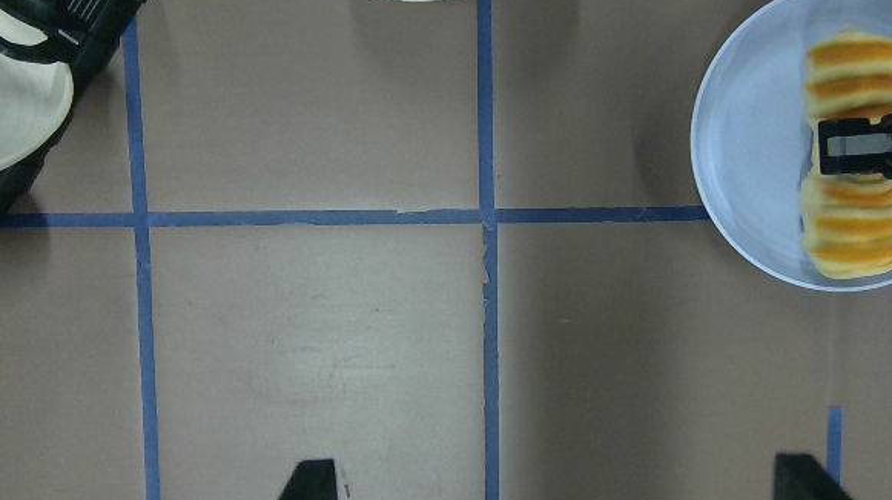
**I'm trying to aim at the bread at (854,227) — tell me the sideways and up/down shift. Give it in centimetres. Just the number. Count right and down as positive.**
[21.4, -1.9]

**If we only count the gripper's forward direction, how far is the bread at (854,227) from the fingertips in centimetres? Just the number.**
29.0

